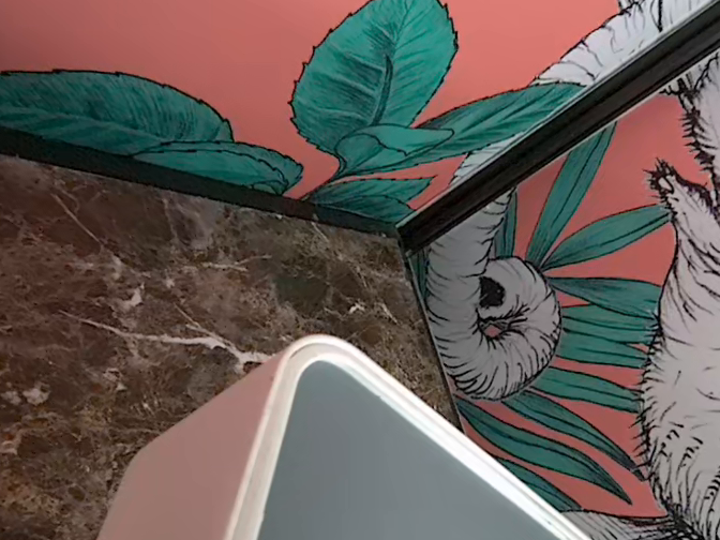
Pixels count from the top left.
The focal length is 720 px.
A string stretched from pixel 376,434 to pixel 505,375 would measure 72.3 cm.
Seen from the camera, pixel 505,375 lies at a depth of 84.6 cm.
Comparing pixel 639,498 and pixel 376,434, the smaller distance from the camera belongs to pixel 376,434.
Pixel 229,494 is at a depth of 12.2 cm.
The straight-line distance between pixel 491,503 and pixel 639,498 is 63.6 cm.
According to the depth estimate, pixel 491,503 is 16.9 cm from the camera.
